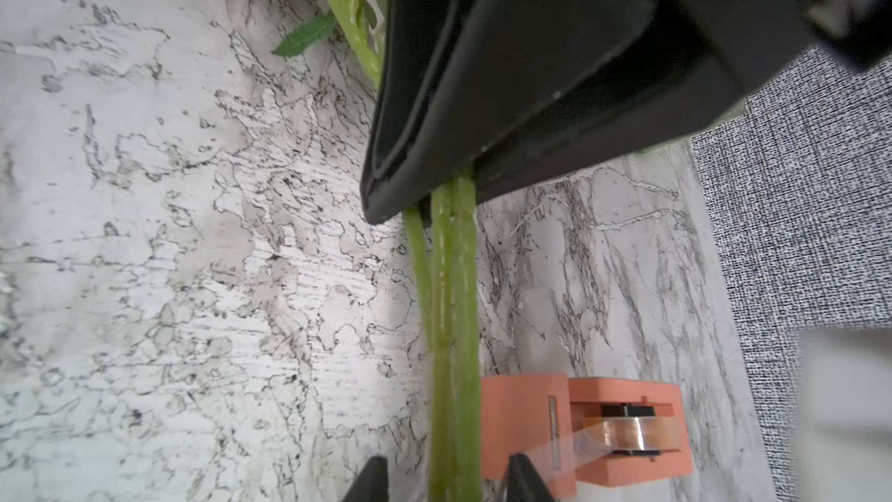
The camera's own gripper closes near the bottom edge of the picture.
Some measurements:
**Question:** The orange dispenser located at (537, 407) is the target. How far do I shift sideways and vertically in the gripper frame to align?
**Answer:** The gripper should go 37 millimeters right and 29 millimeters down.

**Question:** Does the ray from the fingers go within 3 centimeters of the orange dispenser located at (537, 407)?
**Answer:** No.

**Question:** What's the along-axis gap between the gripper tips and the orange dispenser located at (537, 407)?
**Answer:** 52 millimeters from the fingertips.

